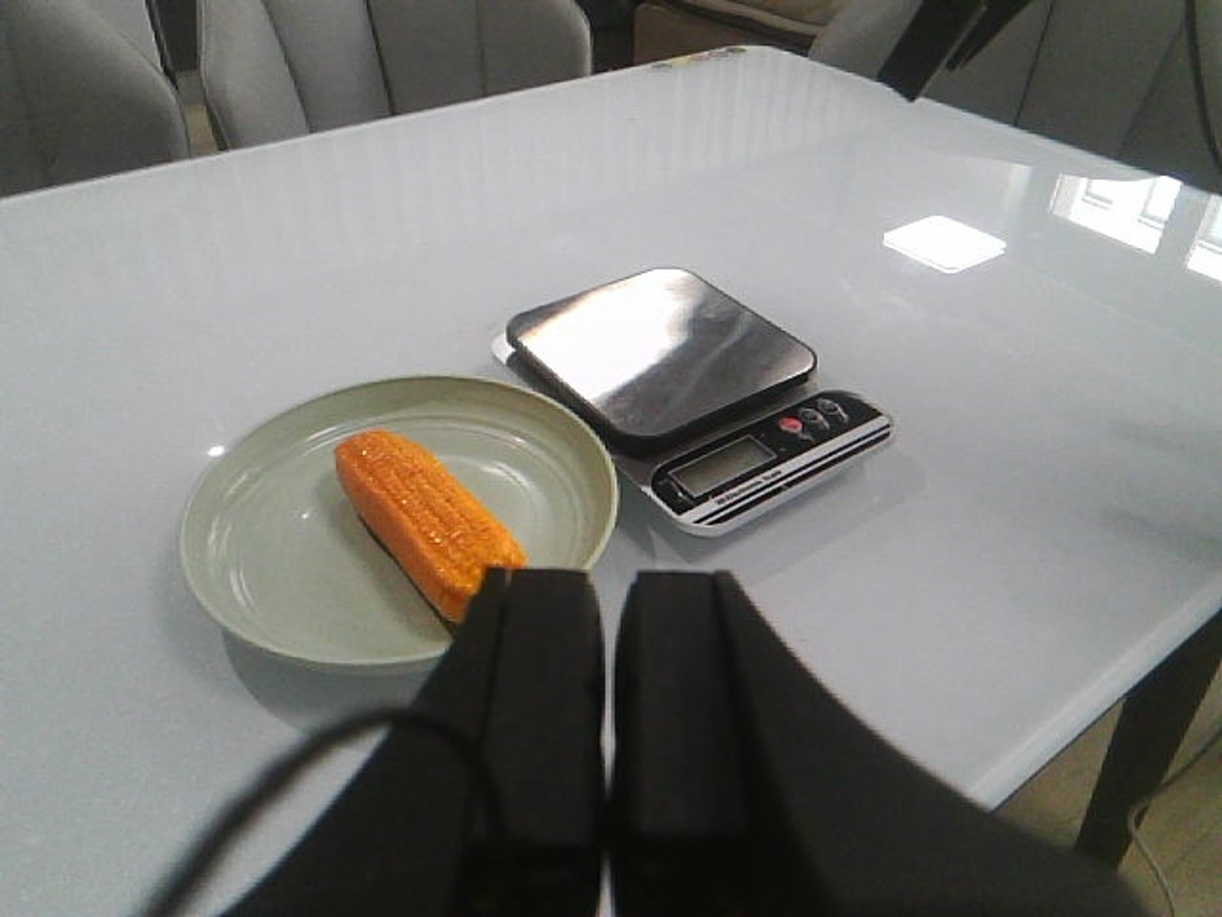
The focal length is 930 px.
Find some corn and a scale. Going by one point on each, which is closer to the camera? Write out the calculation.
Corn: at (443, 535), depth ~ 39.1 cm
Scale: at (701, 400), depth ~ 48.3 cm
Depths: 39.1 < 48.3
Closer: corn
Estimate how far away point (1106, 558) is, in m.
0.448
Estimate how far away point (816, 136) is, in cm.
89.6
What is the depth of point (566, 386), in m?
0.489
